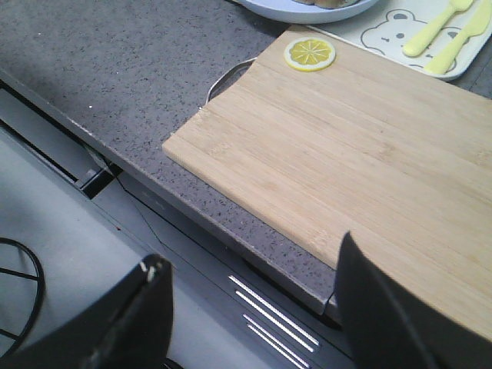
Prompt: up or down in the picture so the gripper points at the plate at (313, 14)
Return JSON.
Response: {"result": "up"}

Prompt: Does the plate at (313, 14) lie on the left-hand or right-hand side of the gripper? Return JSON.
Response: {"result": "right"}

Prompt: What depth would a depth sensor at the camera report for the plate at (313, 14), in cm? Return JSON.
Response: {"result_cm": 44.7}

